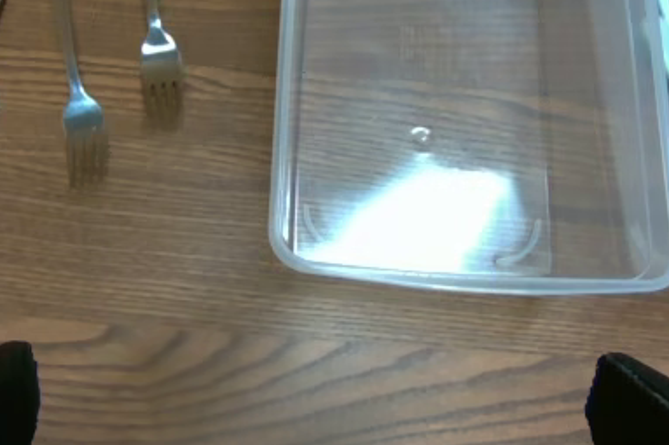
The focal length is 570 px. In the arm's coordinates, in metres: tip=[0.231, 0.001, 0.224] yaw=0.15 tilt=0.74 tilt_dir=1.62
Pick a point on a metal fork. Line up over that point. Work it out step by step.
Metal fork: pixel (161, 58)
Where the gripper would land: (278, 343)
Offset right in the image ≈ -0.076 m
Offset up in the image ≈ 0.170 m
Image right, in the arm's axes = (cos(yaw), sin(yaw)) = (cos(0.15), sin(0.15)) = (0.989, 0.149)
Image up, in the arm's axes = (-sin(yaw), cos(yaw)) = (-0.149, 0.989)
Move = offset right × image right + offset up × image up = -0.076 × (0.989, 0.149) + 0.170 × (-0.149, 0.989) = (-0.100, 0.157) m
Target = tip + move = (0.231, 0.001) + (-0.100, 0.157) = (0.131, 0.158) m
Distance to move = √((-0.100)² + 0.157²) = 0.186 m
Lined up before the move (within 0.02 m)? 0.186 ≥ 0.02, so no
